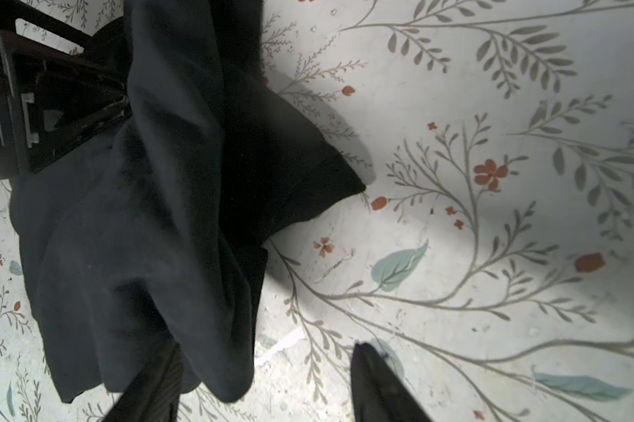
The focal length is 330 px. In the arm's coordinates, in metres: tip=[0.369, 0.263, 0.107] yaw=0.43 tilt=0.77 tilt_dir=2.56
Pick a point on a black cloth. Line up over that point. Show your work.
Black cloth: pixel (147, 219)
Spot straight below the gripper: (345, 300)
Error right in the picture ≈ -0.066 m
Error up in the picture ≈ 0.039 m
Picture right, in the arm's axes = (cos(yaw), sin(yaw)) = (cos(0.43), sin(0.43)) = (0.909, 0.417)
Picture up, in the arm's axes = (-sin(yaw), cos(yaw)) = (-0.417, 0.909)
Move = error right × picture right + error up × picture up = -0.066 × (0.909, 0.417) + 0.039 × (-0.417, 0.909) = (-0.076, 0.008) m
Target = tip + move = (0.369, 0.263) + (-0.076, 0.008) = (0.293, 0.271) m
Length of the move = √((-0.076)² + 0.008²) = 0.076 m
Already lined up (within 0.02 m)? 0.076 ≥ 0.02, so no
